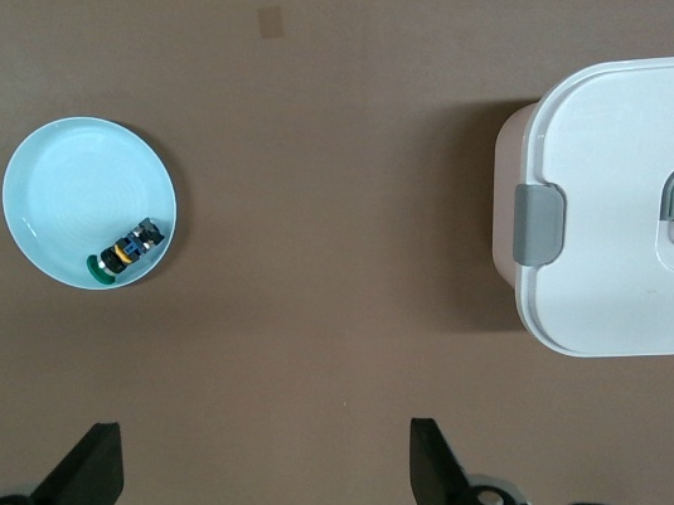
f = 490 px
**Question:** What is the distance that the fingertips are from the plate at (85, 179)? (in mm)
**Answer:** 444

